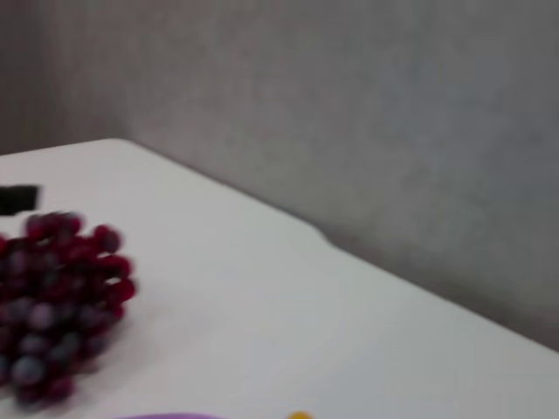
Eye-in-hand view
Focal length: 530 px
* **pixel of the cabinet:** no cabinet visible
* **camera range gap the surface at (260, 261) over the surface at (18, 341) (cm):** 20.4
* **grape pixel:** (55, 301)
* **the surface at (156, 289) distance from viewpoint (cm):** 48.7
